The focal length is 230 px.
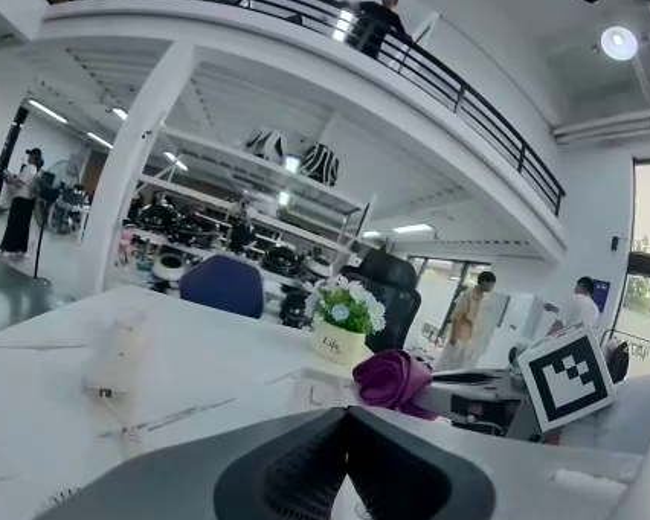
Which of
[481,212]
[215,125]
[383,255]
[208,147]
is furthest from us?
[215,125]

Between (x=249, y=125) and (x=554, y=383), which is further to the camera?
(x=249, y=125)

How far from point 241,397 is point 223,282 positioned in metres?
0.962

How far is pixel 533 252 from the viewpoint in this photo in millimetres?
3003

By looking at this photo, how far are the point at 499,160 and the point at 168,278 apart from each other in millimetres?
3431

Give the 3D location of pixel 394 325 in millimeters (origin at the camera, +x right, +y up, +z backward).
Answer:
(392, -370, -1230)

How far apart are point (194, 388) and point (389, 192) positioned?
4.234m

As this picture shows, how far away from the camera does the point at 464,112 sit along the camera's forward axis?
229.2cm

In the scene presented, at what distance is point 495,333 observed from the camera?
9.717 ft

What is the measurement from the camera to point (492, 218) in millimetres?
3132

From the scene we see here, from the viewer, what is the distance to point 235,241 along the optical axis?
5.175m

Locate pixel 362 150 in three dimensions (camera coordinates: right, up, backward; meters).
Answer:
(0.495, 1.538, -3.074)

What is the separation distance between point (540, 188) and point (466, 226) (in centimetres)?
146.6

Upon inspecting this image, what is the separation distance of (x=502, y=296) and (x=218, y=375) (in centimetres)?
412.3

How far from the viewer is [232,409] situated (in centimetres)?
24.0

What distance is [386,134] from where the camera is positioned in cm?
208.8

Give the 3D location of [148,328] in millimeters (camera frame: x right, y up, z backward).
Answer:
(-322, -115, -356)

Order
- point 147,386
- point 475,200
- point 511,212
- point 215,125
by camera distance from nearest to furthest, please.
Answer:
point 147,386 → point 511,212 → point 475,200 → point 215,125

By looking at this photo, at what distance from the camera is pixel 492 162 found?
6.742ft

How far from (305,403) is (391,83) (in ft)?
7.909

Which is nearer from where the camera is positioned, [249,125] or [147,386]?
[147,386]

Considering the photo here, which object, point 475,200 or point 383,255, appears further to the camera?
point 475,200

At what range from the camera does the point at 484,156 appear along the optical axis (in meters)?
2.038
